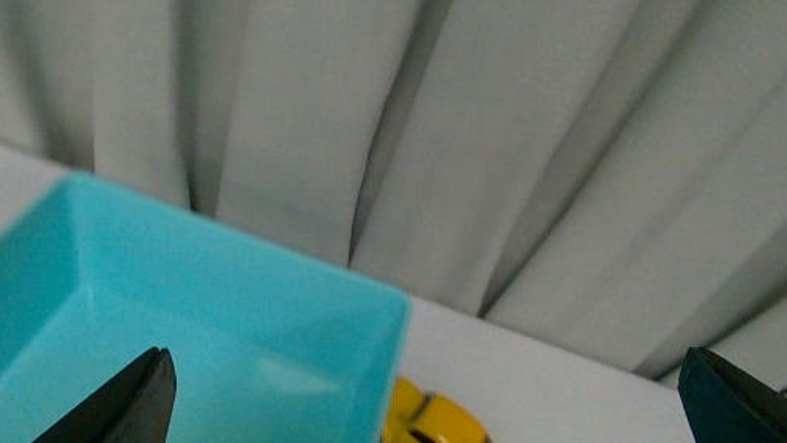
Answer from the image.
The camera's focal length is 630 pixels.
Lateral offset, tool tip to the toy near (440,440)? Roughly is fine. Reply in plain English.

The left/right gap between the gripper fingers and the toy near (440,440) measures 4 centimetres to the right.

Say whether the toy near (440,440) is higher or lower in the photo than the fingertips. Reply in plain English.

The toy near (440,440) is lower in the photo.

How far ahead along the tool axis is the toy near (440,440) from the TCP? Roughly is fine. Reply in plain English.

In the gripper's forward direction, the gap from the tips to the toy near (440,440) measures 20 centimetres.

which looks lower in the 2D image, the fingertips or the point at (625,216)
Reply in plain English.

The fingertips are lower in the 2D image.

